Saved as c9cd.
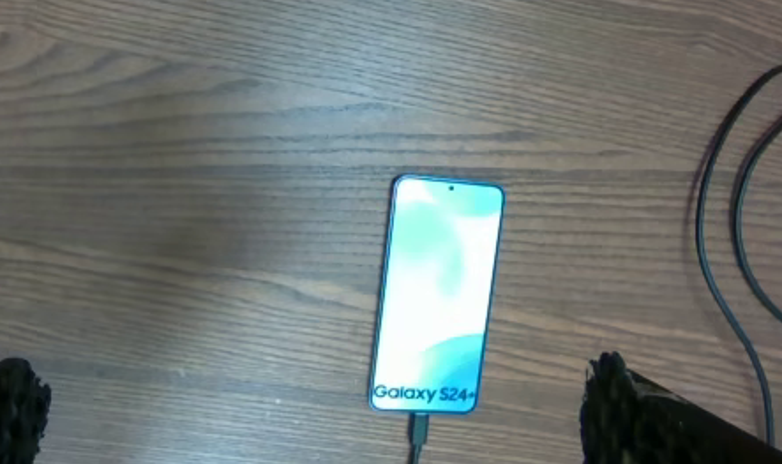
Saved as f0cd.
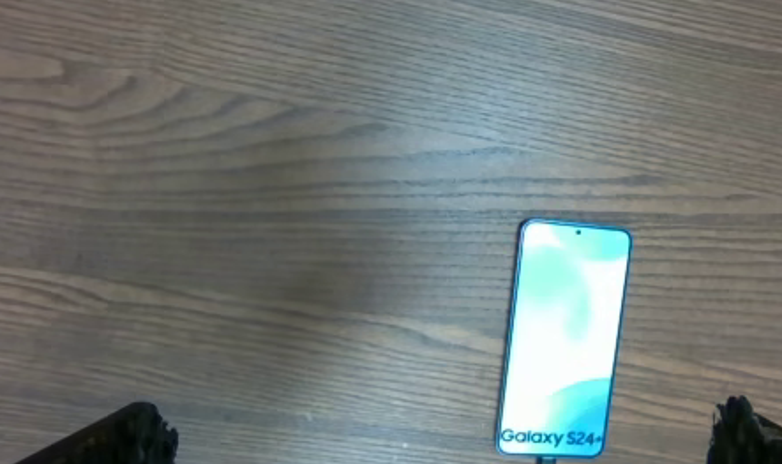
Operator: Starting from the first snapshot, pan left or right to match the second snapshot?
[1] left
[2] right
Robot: [1] left
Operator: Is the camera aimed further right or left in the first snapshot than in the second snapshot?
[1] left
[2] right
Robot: [2] right
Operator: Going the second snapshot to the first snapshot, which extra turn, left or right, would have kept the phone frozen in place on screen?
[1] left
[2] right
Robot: [1] left
